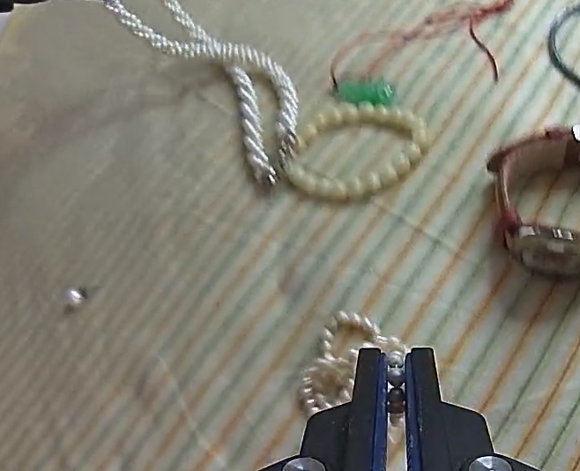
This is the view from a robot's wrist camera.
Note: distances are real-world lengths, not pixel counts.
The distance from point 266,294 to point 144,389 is 7 cm.
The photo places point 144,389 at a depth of 22 cm.
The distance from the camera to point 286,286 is 22 cm.
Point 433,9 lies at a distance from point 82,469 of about 29 cm.
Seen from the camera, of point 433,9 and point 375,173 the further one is point 433,9.
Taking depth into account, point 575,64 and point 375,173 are 11 cm apart.
